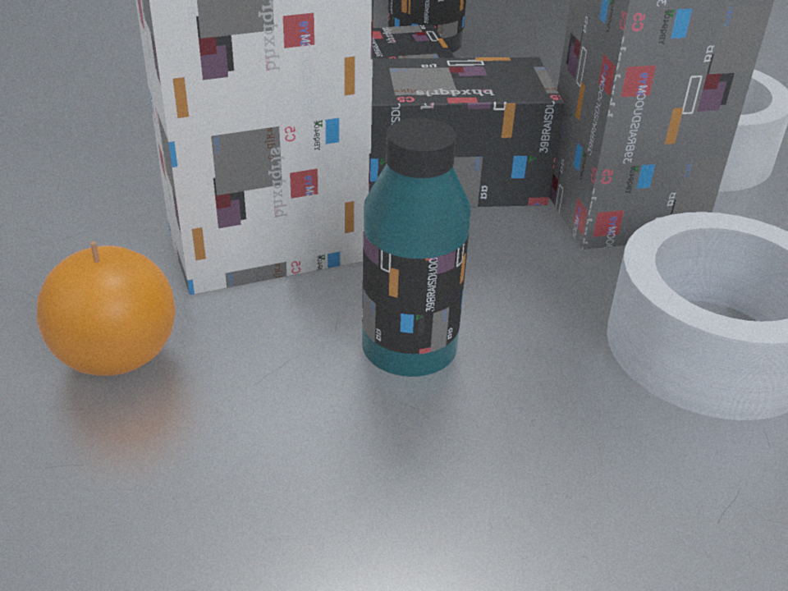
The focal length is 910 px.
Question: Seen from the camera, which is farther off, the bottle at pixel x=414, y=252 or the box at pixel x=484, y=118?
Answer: The box

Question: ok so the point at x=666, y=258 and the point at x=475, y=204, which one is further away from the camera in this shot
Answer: The point at x=475, y=204

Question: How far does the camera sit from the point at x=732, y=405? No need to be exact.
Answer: 422 mm

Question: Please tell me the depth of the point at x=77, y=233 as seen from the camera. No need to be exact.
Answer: 531 mm

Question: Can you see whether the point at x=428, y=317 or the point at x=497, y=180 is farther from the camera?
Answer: The point at x=497, y=180

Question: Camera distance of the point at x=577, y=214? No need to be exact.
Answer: 535 mm

